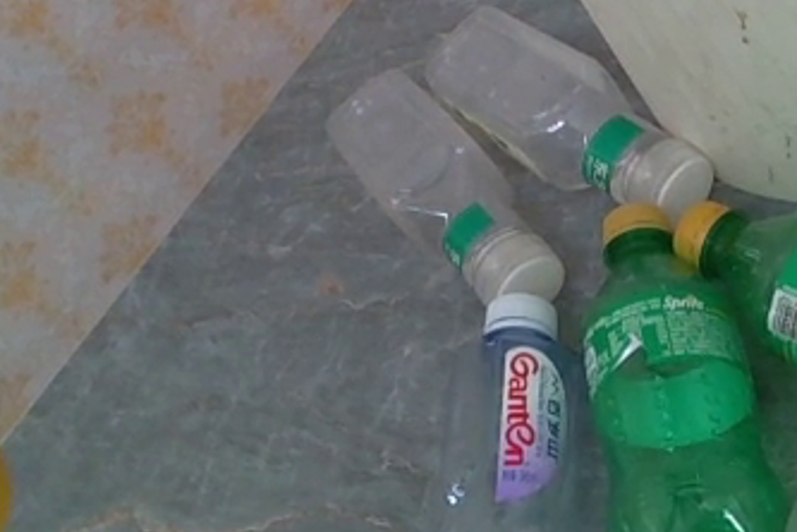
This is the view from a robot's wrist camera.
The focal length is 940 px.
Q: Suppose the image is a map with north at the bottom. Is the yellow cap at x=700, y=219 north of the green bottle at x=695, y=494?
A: no
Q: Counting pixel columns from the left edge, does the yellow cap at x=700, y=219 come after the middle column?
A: yes
